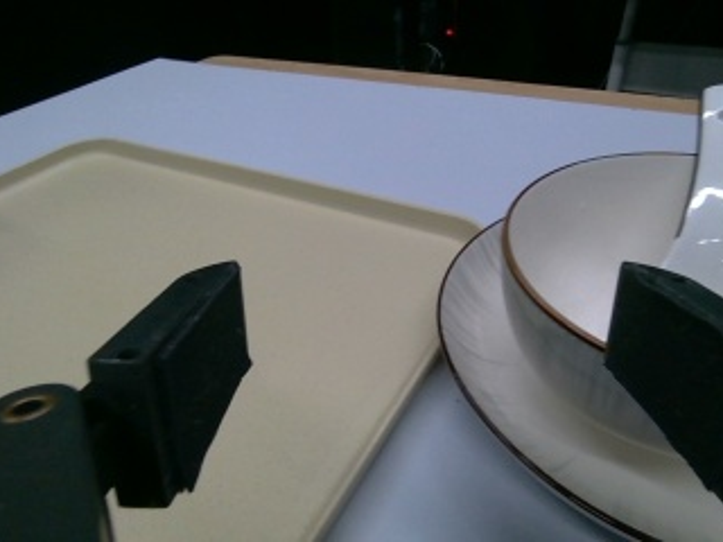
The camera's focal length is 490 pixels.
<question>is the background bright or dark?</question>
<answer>very dark, almost black</answer>
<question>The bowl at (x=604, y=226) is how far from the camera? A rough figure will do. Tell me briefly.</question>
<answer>About 19 cm.</answer>
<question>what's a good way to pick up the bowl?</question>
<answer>pinch its rim gently with one finger inside and one outside, keeping clear of the white thing resting in it.</answer>
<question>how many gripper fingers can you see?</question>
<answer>two</answer>
